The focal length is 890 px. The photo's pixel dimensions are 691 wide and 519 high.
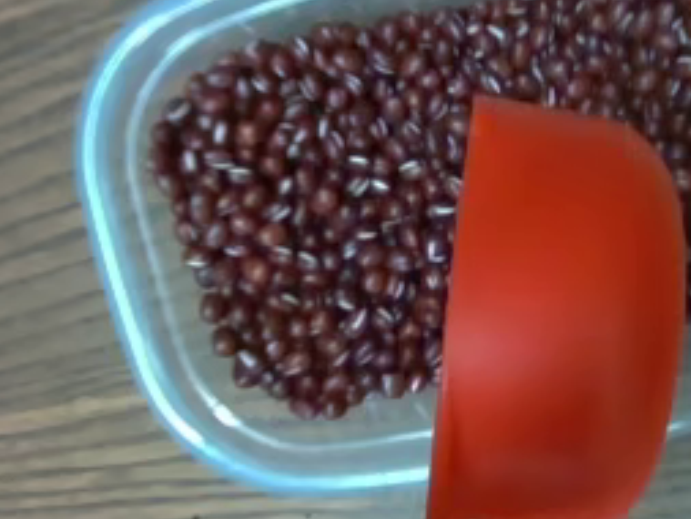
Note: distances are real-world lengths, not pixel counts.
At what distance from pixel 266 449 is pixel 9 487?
0.14 meters

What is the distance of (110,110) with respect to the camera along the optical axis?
0.20m

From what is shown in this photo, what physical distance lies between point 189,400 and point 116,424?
0.10 metres

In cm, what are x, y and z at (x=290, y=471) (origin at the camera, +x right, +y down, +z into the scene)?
(-1.1, 4.7, 19.6)

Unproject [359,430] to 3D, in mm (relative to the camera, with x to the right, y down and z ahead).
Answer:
(4, 43, 220)

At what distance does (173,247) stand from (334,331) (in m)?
0.04

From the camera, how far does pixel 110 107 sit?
7.75 inches

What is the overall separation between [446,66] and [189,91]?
6.0 centimetres

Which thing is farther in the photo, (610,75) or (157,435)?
(157,435)

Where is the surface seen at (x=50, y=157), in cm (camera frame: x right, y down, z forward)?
(-8.9, -3.1, 28.5)

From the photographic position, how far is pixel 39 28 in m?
0.28

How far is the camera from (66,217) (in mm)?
287

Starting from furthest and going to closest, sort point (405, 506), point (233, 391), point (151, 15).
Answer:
point (405, 506)
point (233, 391)
point (151, 15)

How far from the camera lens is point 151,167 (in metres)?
0.21

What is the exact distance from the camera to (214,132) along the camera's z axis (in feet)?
0.69

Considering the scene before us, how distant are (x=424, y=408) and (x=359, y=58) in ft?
0.29

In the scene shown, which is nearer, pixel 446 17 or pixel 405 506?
pixel 446 17

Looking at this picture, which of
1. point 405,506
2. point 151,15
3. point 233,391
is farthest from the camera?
point 405,506

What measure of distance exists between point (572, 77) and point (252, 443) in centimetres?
11.3

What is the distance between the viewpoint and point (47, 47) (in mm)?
281

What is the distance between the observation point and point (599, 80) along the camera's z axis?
207mm

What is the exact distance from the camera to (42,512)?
0.996 feet

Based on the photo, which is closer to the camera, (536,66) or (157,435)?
(536,66)
